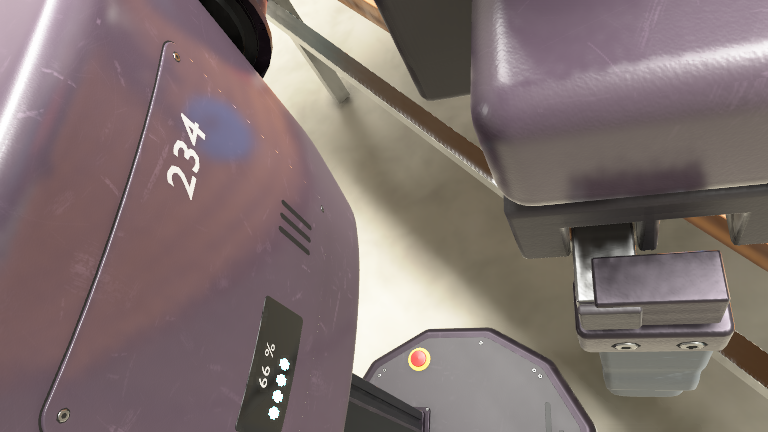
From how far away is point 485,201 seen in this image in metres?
1.602

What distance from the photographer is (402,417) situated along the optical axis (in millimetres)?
1016

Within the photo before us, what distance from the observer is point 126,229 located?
0.206m

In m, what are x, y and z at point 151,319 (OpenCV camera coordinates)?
(-0.087, 0.039, 0.215)

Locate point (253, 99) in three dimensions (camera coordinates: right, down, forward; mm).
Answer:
(-72, -64, 316)

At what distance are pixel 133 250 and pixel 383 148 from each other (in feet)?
5.337

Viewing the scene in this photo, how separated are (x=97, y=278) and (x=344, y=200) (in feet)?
0.780

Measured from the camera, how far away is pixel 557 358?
1346 millimetres

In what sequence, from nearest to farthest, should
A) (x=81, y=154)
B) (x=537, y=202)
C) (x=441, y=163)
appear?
(x=537, y=202)
(x=81, y=154)
(x=441, y=163)

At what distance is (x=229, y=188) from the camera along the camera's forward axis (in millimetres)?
268

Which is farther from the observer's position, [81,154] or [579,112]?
[81,154]

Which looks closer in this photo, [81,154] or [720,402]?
[81,154]

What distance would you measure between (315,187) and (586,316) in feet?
0.927

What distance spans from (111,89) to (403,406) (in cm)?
91.4

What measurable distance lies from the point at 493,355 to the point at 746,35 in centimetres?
112.9

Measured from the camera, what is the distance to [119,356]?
7.90 inches

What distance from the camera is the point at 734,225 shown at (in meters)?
0.099

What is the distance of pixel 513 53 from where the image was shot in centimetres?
7.9

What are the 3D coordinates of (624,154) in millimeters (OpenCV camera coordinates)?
(33, -8, 79)

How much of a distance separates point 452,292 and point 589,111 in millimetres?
1465

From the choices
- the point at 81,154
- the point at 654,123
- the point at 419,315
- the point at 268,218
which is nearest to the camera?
the point at 654,123

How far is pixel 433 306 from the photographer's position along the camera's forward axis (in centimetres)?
151.6

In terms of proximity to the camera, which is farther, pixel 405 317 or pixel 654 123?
pixel 405 317
